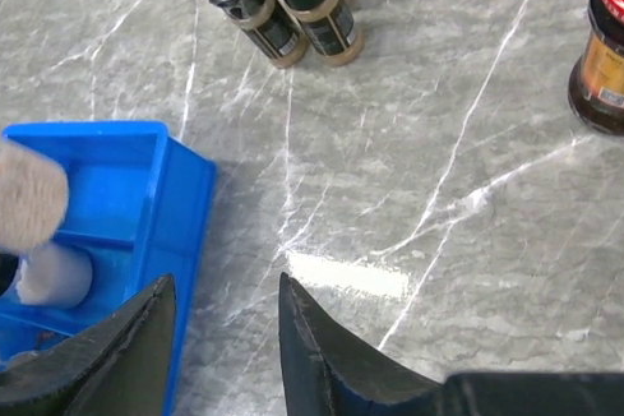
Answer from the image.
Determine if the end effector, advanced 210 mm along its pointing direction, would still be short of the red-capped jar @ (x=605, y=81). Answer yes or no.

No.

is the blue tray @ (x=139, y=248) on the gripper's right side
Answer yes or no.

No.

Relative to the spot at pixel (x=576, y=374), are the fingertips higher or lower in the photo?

Higher.

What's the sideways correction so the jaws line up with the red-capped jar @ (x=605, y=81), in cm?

20.1 cm right.

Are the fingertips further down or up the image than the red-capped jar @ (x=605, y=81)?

Down.

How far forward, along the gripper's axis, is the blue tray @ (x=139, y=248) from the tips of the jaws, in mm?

141 mm.

